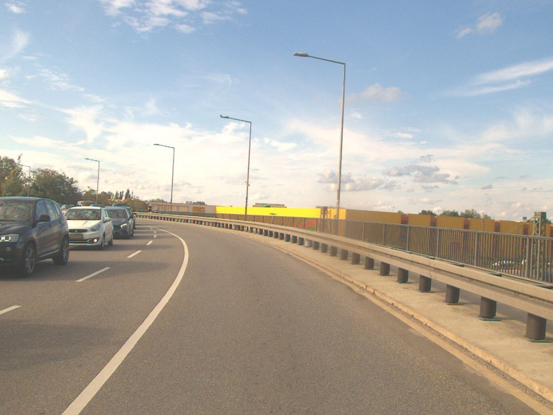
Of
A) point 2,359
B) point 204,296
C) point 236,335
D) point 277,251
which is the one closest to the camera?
point 2,359

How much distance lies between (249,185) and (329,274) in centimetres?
3613

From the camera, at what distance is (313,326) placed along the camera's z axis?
25.9 feet

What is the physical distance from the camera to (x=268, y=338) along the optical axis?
7.05 metres

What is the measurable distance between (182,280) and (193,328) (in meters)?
5.04

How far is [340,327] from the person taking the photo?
25.6 ft

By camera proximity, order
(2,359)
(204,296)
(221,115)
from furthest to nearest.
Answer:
1. (221,115)
2. (204,296)
3. (2,359)

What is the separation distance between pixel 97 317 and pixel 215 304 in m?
1.96

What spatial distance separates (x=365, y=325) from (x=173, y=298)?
3536 mm

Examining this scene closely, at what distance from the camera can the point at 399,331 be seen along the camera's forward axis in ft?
24.4

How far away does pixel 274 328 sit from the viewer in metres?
7.71

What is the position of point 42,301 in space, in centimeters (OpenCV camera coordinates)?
(-377, 144, 961)

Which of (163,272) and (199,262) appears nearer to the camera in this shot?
(163,272)

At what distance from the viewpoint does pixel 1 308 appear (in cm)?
881

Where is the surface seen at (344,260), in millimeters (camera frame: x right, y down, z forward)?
(1944, 1447, 17147)

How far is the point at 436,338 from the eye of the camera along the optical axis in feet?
23.4

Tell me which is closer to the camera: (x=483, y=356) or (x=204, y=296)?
(x=483, y=356)

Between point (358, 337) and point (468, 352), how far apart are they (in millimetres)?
1324

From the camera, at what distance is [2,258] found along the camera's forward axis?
12.0 meters

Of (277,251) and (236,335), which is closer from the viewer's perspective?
(236,335)

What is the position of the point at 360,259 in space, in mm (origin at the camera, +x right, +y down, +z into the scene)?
(2459, 1460, 17373)

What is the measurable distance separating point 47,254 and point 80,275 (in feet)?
4.29

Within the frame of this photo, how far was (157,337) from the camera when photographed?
7034 mm
